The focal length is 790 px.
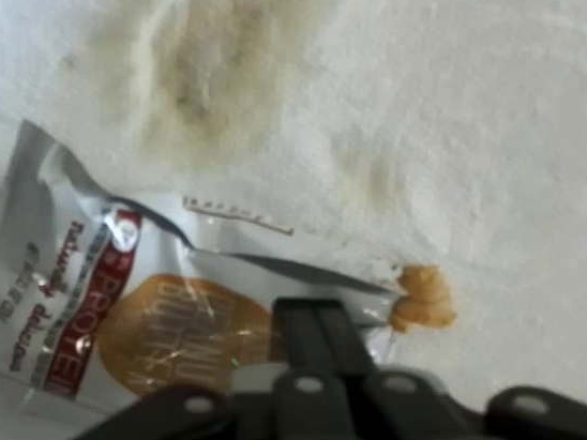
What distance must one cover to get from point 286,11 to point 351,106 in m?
0.025

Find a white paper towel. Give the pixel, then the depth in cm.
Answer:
(554, 93), 18.1 cm

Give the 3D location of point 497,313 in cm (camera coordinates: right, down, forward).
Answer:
(4.6, 2.2, 19.1)

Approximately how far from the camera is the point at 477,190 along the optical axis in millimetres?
184

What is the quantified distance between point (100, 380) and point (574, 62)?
121mm

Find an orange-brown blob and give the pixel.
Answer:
[424, 297]

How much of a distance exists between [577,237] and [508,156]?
2.5cm

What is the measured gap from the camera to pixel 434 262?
187mm

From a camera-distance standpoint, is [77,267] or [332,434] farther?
[77,267]

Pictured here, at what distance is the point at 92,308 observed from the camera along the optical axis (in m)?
0.162

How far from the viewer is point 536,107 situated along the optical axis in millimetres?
181

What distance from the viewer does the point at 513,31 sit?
0.177 m

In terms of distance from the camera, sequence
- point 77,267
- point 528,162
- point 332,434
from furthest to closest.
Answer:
point 528,162
point 77,267
point 332,434

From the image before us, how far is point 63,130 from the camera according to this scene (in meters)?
0.171

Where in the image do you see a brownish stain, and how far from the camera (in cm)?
[227,40], 17.1 cm

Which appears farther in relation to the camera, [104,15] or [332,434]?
[104,15]

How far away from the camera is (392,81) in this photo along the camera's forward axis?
0.177 metres

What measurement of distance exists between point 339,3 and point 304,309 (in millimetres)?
64

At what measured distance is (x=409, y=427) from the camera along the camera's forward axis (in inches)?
4.71

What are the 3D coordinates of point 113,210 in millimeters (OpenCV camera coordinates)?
(-37, -2, 159)
